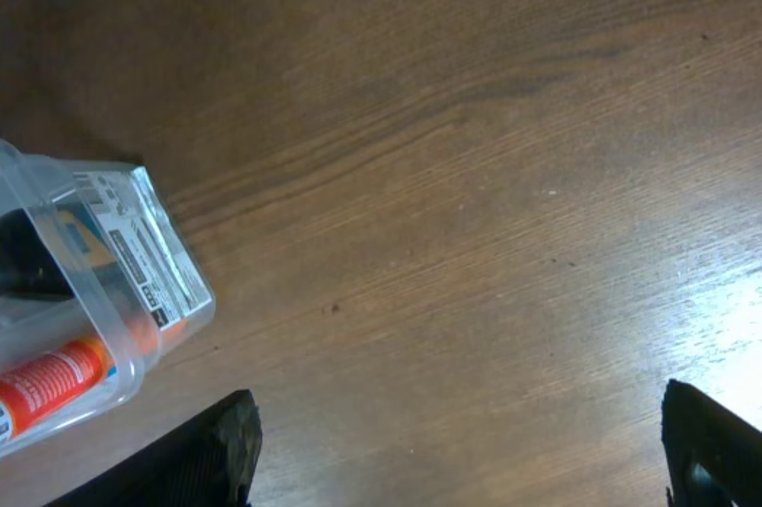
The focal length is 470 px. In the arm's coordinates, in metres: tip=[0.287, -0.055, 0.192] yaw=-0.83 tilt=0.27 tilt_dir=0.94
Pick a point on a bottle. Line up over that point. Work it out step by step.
Bottle: pixel (19, 271)
Where the gripper would land: (460, 245)
Offset right in the image ≈ -0.214 m
Offset up in the image ≈ -0.003 m
Image right, in the arm's axes = (cos(yaw), sin(yaw)) = (cos(-0.83), sin(-0.83)) = (0.675, -0.738)
Image up, in the arm's axes = (-sin(yaw), cos(yaw)) = (0.738, 0.675)
Move = offset right × image right + offset up × image up = -0.214 × (0.675, -0.738) + (-0.003) × (0.738, 0.675) = (-0.147, 0.156) m
Goal = tip + move = (0.287, -0.055) + (-0.147, 0.156) = (0.140, 0.101) m
Length of the move = √((-0.147)² + 0.156²) = 0.214 m
Lined up to begin with (within 0.02 m)? 0.214 ≥ 0.02, so no
